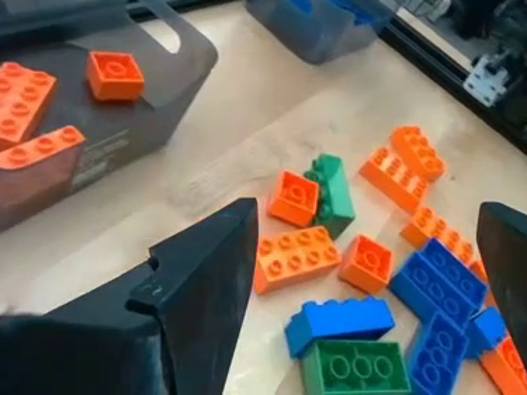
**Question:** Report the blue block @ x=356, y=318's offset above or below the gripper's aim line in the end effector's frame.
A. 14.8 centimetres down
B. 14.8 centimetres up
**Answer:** A

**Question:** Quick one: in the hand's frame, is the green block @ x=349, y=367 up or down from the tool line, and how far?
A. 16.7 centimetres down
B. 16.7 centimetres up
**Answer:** A

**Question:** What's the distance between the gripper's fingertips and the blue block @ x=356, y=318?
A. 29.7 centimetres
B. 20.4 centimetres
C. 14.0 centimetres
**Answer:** B

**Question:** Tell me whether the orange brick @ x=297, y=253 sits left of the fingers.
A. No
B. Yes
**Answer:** B

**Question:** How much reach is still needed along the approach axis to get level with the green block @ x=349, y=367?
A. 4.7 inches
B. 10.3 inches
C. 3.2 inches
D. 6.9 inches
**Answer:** A

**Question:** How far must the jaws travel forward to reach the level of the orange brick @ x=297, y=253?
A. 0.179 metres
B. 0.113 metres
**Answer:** A

